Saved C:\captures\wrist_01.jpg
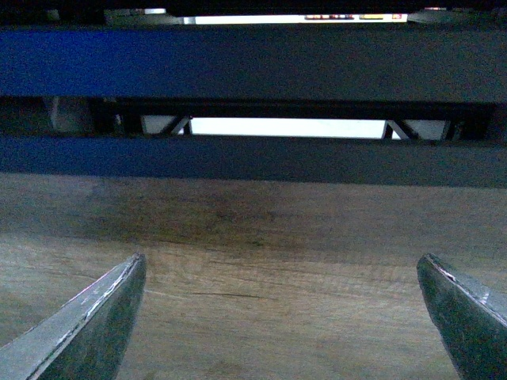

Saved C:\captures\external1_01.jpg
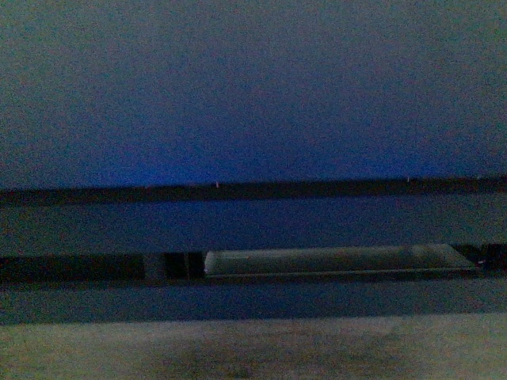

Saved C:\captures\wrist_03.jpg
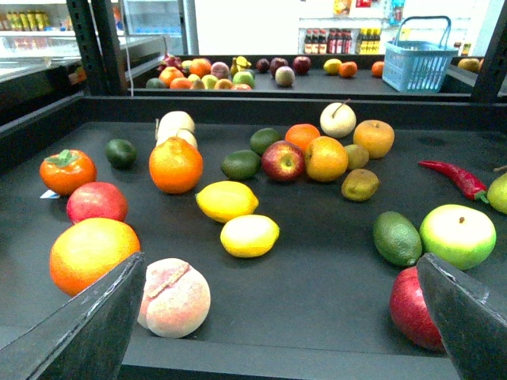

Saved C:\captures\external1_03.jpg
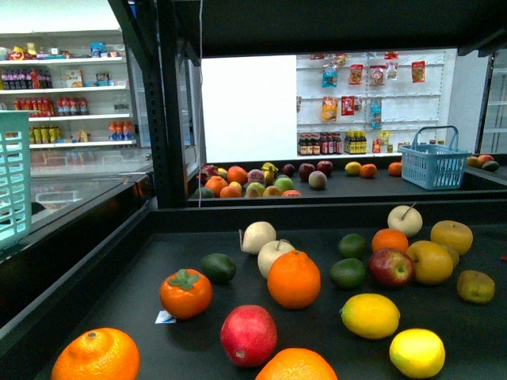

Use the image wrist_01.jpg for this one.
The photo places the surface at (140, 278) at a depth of 0.096 meters.
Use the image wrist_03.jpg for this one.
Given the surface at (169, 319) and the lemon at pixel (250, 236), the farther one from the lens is the lemon at pixel (250, 236).
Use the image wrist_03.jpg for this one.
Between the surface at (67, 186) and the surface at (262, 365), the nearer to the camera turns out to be the surface at (262, 365).
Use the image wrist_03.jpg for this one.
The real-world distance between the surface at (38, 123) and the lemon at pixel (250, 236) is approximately 0.653 meters.
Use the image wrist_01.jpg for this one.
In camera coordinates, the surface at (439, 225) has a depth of 0.218 meters.
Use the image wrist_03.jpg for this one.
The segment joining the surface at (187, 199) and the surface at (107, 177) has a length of 0.204 meters.
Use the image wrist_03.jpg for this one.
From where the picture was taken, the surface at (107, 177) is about 0.655 meters away.
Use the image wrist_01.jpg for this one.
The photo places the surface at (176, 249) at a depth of 0.261 meters.
